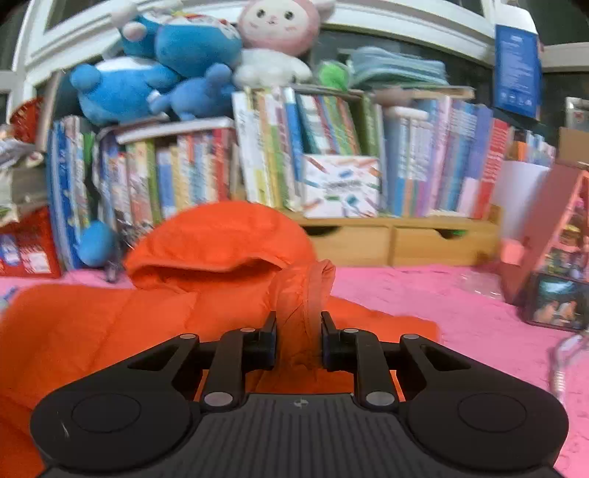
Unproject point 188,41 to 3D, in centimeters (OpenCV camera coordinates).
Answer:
(-17.0, -32.1, 29.9)

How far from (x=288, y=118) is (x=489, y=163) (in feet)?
1.246

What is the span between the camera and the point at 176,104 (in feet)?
1.173

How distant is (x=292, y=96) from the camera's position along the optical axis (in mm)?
399

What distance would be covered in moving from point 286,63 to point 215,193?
266 millimetres

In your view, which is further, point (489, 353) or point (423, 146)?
point (423, 146)

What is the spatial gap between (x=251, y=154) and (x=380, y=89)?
9.60 inches

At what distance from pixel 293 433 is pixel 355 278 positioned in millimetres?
371

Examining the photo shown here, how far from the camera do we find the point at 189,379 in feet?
0.235

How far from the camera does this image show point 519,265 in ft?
1.082

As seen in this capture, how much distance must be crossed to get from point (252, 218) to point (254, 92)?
0.719ft

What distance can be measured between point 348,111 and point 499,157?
0.307m

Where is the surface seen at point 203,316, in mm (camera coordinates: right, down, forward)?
(-92, 59, 245)

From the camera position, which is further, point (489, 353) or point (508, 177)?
point (508, 177)

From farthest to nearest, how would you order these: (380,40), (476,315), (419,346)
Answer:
1. (380,40)
2. (476,315)
3. (419,346)

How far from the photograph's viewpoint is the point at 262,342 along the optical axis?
9.5cm

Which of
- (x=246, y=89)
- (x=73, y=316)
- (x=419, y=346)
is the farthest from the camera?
(x=246, y=89)

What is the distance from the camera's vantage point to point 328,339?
0.099 metres

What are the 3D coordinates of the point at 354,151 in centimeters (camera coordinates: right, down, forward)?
(9.0, -17.2, 43.7)

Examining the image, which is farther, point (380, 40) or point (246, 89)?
point (380, 40)

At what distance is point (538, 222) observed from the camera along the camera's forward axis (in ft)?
1.027

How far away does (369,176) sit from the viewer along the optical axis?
0.390 meters

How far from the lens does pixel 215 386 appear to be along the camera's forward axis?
0.197 feet
